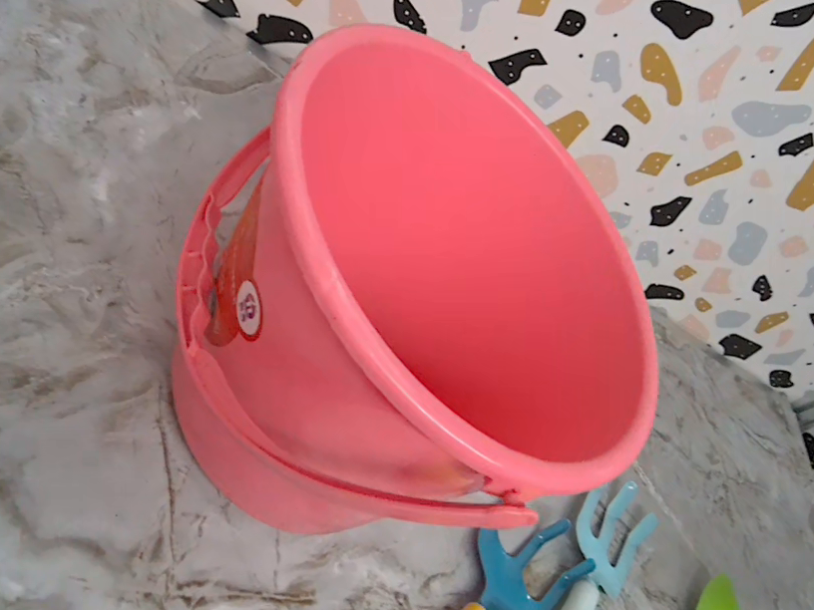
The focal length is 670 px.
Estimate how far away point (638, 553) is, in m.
0.54
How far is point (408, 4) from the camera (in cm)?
53.0
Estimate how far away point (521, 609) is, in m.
0.43
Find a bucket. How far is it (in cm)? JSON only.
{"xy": [366, 392], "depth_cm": 23.0}
